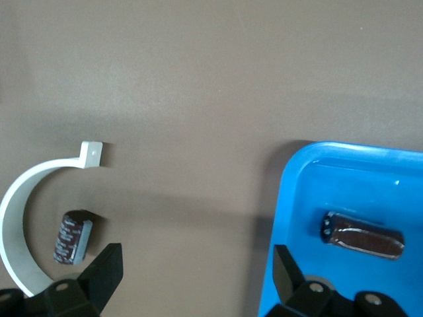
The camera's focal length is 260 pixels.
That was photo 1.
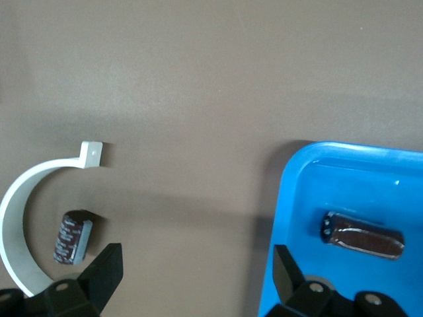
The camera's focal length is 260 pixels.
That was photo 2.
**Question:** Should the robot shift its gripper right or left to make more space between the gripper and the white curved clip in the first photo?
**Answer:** Right.

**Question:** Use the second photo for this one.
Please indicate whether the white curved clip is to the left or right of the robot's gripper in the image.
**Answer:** Left.

